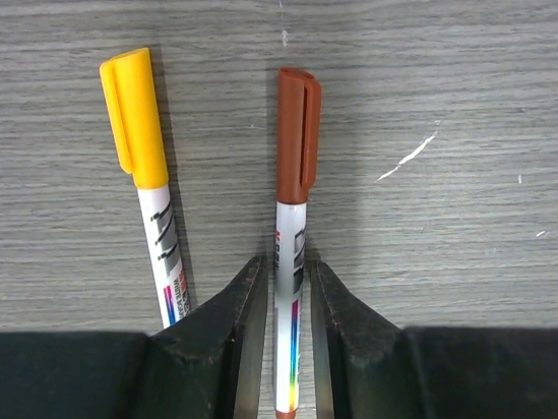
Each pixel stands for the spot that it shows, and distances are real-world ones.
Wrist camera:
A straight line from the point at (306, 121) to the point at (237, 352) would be 7.3 cm long.
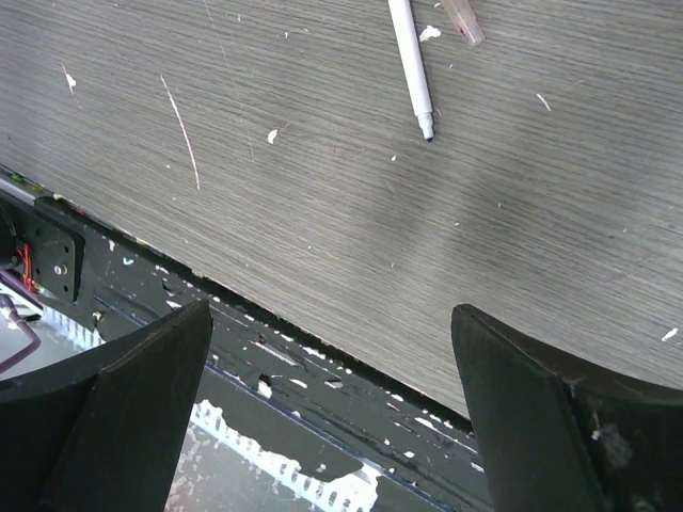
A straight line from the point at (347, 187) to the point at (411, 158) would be 4.1 cm long.
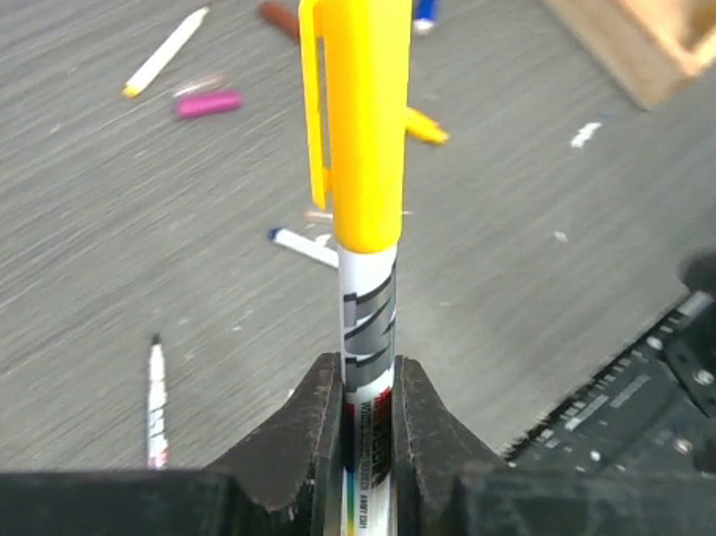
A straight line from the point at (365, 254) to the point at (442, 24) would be 43.5 cm long.
